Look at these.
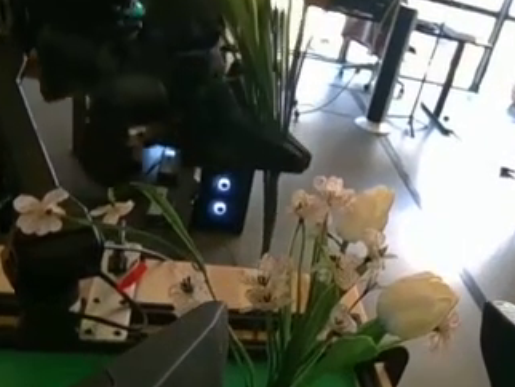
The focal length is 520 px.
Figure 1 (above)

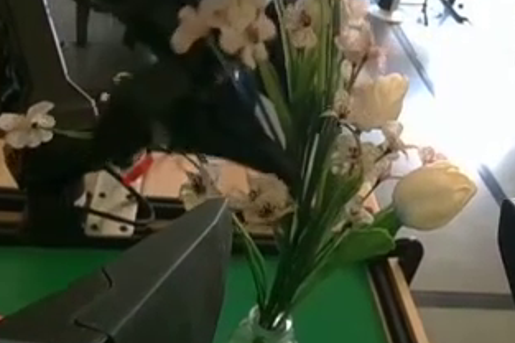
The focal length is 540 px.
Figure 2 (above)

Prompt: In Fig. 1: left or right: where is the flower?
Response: left

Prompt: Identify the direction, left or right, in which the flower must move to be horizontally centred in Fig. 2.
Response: left

